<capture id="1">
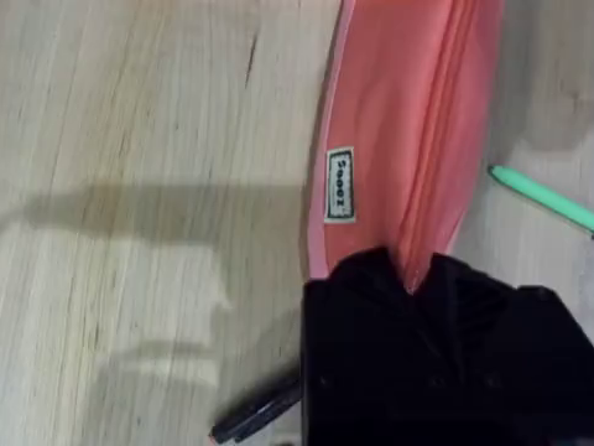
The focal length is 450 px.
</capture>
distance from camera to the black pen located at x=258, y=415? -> 23.9 cm
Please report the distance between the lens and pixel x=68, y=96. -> 24.2 cm
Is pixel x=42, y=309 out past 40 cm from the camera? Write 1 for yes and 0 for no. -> 0
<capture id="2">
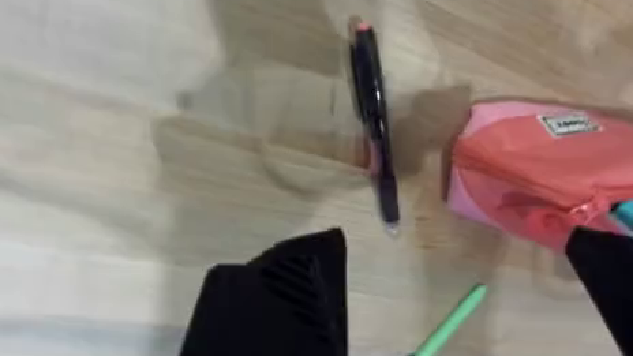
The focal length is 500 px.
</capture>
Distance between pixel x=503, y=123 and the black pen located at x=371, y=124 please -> 8.3 cm
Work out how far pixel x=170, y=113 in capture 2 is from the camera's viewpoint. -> 27.1 cm
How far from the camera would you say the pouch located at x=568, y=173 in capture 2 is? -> 26.7 cm
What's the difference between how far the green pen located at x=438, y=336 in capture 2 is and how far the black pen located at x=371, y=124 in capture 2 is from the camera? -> 9.5 cm
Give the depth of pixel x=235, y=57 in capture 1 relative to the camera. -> 25.9 cm
